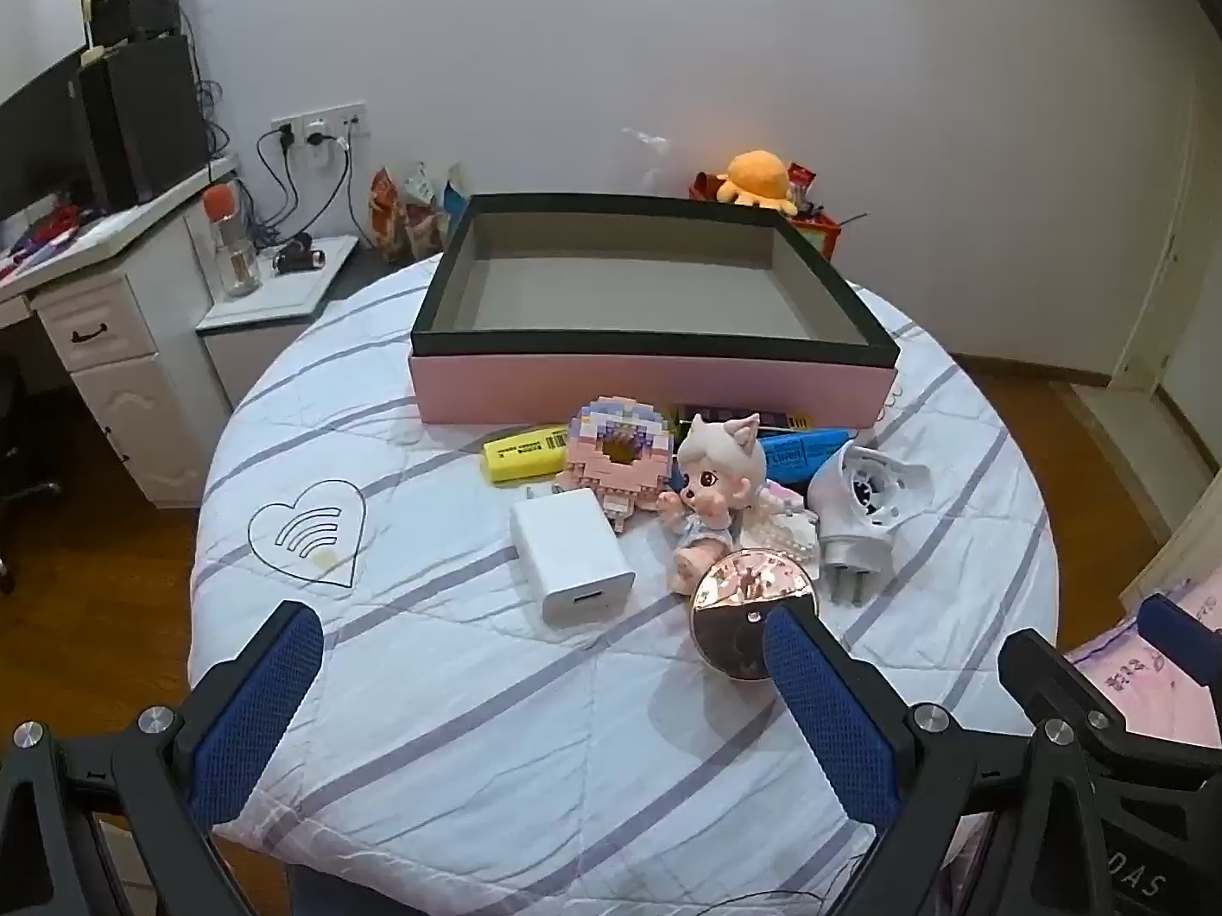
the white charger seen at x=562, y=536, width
0.04 m wide.

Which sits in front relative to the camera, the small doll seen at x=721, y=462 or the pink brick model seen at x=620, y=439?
That's the small doll.

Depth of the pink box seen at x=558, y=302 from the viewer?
Looks like 0.39 m.

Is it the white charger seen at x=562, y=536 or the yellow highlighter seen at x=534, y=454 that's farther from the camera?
It's the yellow highlighter.

